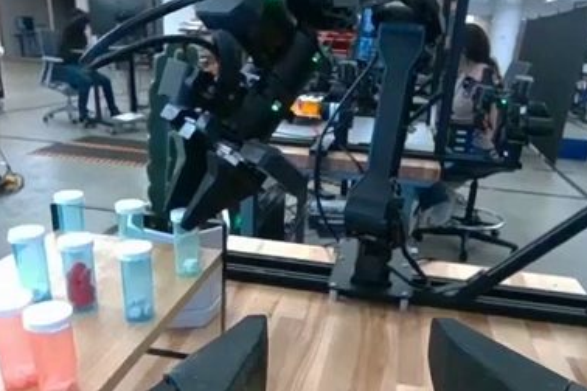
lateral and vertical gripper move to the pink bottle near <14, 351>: left by 19 cm / down by 11 cm
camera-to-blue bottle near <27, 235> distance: 40 cm
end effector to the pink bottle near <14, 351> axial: 17 cm
